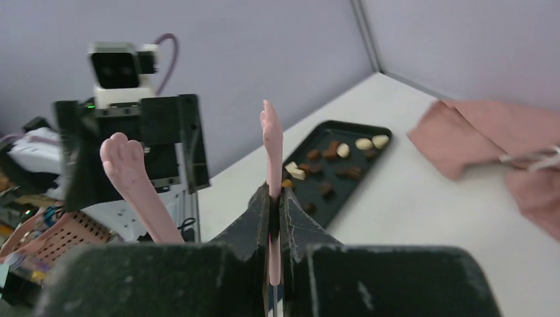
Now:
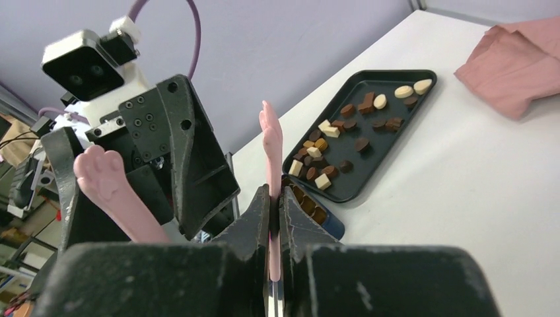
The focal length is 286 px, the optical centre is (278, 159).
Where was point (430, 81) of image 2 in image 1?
[386, 138]
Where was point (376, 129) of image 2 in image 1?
[338, 176]
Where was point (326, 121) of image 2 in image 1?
[293, 163]
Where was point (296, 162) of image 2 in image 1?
hidden
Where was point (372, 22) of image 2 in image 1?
[339, 78]
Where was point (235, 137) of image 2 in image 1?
hidden
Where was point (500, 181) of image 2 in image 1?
[440, 233]
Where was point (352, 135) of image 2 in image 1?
[317, 179]
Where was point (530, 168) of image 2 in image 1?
[464, 223]
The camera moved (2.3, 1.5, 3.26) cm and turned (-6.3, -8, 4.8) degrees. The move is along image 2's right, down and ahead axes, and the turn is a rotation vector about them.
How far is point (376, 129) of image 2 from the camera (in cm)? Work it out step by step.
Same point in image 1: (338, 176)
Lens distortion: small
With the camera's turn undone = (338, 176) rotated by (6.3, 8, -4.8) degrees = (381, 138)
Parallax in y = 138 - 129 = 9 px, too small to triangulate
Estimated depth ~ 61.0 cm
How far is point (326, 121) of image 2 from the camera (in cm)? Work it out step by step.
Same point in image 1: (293, 163)
Lens distortion: small
With the camera's turn undone = (293, 163) rotated by (6.3, 8, -4.8) degrees = (333, 128)
Parallax in x = 333 - 326 = 7 px, too small to triangulate
Estimated depth ~ 70.9 cm
